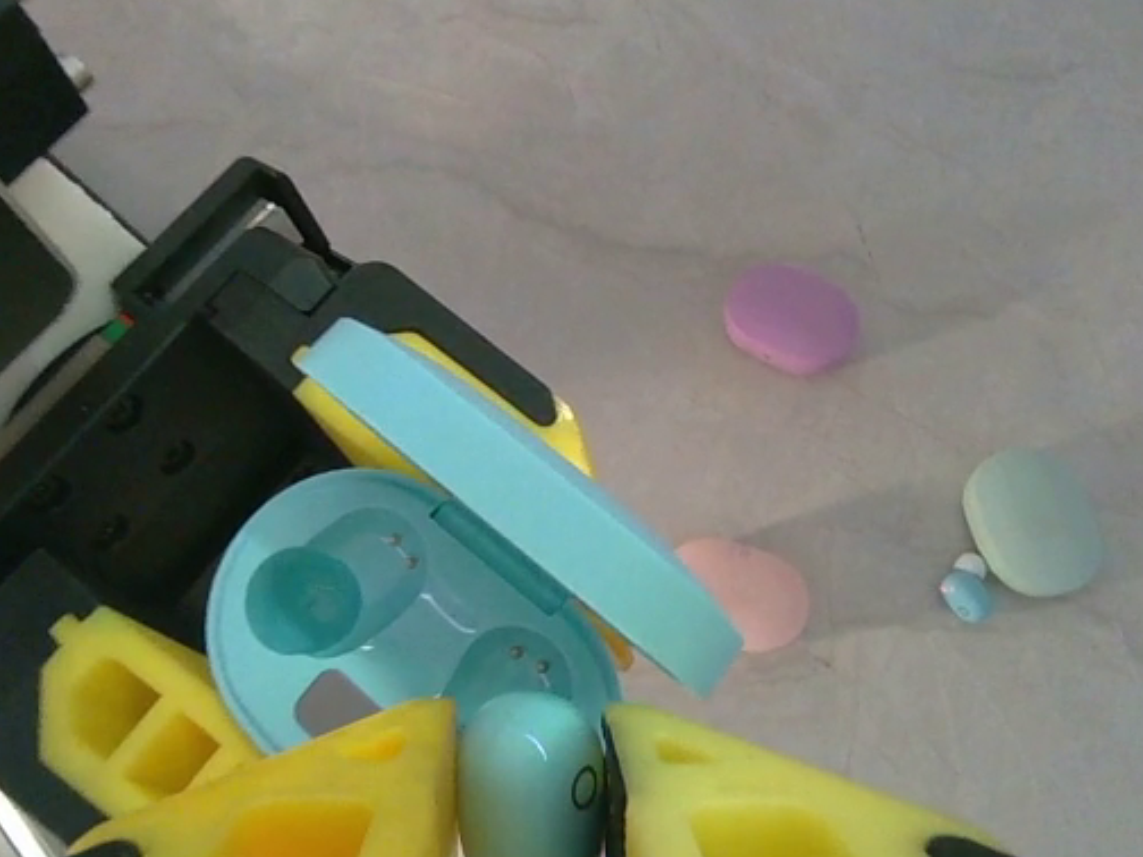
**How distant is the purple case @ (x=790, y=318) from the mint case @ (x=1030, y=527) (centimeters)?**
12.7 cm

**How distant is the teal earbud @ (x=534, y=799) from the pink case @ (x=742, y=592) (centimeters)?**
29.0 cm

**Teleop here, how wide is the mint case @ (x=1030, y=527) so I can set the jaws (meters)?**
0.045 m

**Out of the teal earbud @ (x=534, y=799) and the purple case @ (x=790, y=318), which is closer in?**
the teal earbud

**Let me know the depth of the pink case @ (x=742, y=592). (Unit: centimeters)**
35.8 cm

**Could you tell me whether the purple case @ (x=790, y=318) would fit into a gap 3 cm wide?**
nope

